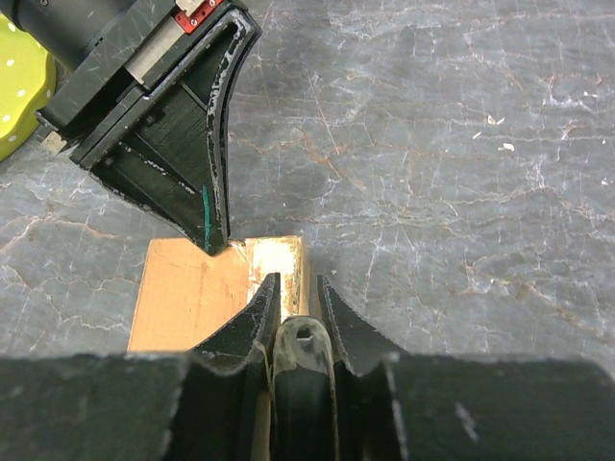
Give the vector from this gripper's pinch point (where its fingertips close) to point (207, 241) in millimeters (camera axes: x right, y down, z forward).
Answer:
(-53, -15, 58)

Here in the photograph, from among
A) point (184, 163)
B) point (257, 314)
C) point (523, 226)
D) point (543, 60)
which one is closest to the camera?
point (257, 314)

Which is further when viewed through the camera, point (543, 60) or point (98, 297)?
point (543, 60)

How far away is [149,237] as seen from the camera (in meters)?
0.282

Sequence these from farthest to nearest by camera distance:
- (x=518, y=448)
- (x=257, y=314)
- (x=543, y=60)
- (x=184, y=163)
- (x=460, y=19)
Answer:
(x=460, y=19)
(x=543, y=60)
(x=184, y=163)
(x=257, y=314)
(x=518, y=448)

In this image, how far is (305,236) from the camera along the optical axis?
0.266m

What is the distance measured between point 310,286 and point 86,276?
0.556 feet

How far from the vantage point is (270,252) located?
0.690 feet

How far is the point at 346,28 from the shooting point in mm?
334

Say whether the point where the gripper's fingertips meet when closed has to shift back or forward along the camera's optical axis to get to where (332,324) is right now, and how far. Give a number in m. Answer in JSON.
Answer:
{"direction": "back", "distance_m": 0.048}

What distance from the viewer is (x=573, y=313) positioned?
0.224 m

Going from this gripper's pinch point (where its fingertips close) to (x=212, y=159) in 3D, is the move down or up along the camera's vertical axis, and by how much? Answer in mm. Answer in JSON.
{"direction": "up", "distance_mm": 55}

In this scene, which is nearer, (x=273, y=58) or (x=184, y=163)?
(x=184, y=163)

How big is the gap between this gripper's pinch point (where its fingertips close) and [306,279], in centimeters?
7.5

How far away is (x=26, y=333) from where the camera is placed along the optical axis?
26.7cm

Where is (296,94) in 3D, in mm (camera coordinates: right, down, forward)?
(-8, -114, 313)

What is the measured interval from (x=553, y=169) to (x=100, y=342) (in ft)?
1.105

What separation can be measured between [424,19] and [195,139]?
0.257 meters

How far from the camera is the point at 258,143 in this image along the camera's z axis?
0.985ft

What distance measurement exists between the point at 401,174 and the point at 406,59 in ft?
0.362

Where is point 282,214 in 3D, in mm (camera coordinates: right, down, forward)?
(-17, -12, 274)

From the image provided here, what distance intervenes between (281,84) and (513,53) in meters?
0.190

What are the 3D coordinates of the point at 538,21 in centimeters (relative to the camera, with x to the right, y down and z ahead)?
(19.3, -17.4, 30.8)

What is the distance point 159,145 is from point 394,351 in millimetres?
145

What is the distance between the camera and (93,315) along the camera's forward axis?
265 mm

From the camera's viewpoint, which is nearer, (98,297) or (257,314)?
(257,314)

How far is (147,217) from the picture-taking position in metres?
0.289
